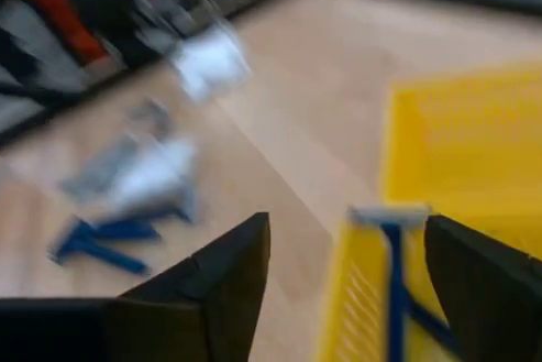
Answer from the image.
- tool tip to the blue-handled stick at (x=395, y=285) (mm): 84
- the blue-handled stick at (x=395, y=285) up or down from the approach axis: down
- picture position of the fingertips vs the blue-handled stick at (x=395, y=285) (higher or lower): higher
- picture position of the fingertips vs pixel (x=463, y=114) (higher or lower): lower
